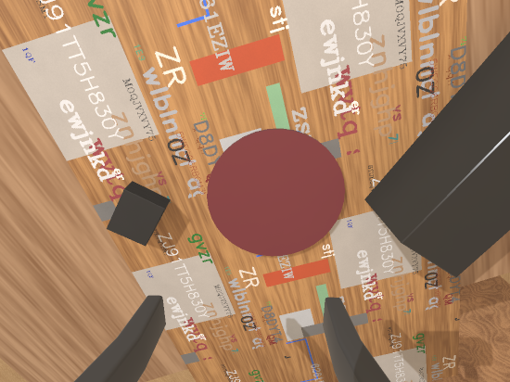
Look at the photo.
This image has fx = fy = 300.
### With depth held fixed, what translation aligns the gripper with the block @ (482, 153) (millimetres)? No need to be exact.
122 mm right, 70 mm up

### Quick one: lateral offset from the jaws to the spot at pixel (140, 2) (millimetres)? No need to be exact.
61 mm left

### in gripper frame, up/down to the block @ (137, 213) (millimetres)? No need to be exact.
22 mm up

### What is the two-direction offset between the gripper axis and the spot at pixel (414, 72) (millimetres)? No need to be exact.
105 mm right, 113 mm up

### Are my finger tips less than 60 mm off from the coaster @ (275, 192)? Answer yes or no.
no

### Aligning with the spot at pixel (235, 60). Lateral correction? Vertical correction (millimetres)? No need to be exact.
9 mm left, 119 mm up

